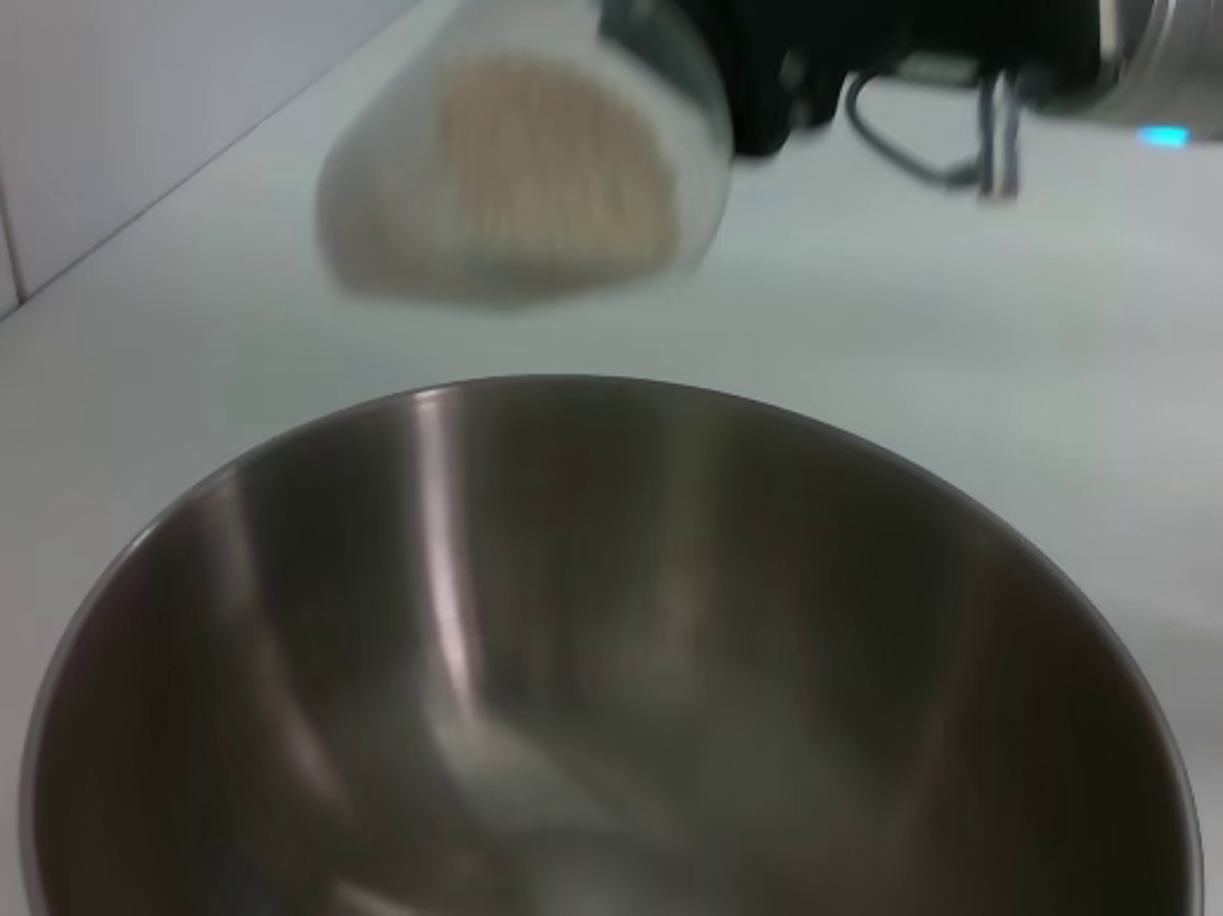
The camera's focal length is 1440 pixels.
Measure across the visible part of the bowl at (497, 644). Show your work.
Actual span ≈ 21.2 cm
Edges: (60, 647), (1122, 647)
Span in pixels = 1122 − 60 = 1062 px
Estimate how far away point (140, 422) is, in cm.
50.7
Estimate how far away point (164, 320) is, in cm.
56.1
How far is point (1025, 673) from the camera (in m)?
0.315
